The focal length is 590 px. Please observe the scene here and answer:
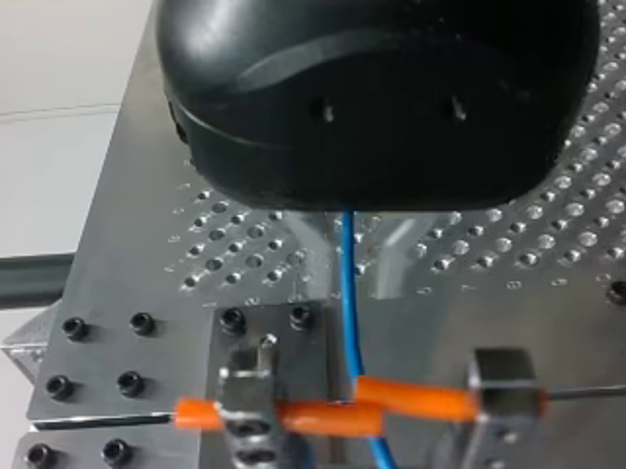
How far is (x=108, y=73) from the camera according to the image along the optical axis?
149.8 centimetres

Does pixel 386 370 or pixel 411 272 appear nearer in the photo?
pixel 386 370

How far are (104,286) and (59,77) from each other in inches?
54.67

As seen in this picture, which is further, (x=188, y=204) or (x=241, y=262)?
(x=188, y=204)

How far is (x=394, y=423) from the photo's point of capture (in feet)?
0.755

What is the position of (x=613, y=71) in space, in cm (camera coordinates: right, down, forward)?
(18.7, -10.1, 37.5)

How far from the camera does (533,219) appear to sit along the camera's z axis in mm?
297

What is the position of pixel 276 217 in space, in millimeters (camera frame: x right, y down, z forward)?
(-19, -9, 315)

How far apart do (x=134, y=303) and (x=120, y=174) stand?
9.7 cm

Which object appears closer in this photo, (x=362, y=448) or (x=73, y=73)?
(x=362, y=448)

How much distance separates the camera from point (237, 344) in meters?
0.255

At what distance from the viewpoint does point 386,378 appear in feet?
0.791

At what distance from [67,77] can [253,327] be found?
143.9 cm

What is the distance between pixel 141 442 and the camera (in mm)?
232

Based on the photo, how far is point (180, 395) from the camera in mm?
244

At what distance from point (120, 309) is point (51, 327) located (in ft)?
0.136

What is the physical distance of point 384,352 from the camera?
0.252 meters
